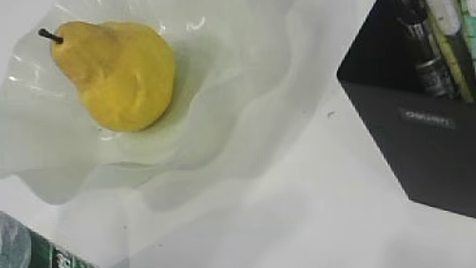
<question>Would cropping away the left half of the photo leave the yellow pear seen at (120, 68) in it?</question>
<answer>no</answer>
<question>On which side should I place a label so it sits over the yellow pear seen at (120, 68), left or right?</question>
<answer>left</answer>
